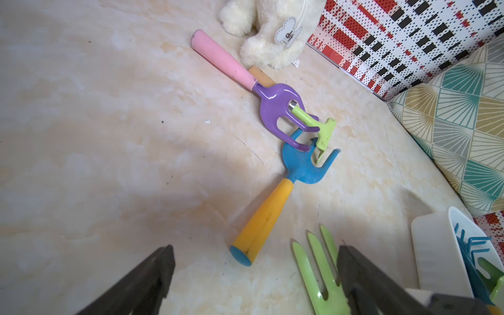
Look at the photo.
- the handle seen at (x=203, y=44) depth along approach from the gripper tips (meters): 0.214
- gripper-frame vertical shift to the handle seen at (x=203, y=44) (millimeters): up: 106
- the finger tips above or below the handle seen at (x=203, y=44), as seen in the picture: below
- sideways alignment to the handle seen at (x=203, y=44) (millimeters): left: 69
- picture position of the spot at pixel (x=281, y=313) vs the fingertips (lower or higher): lower
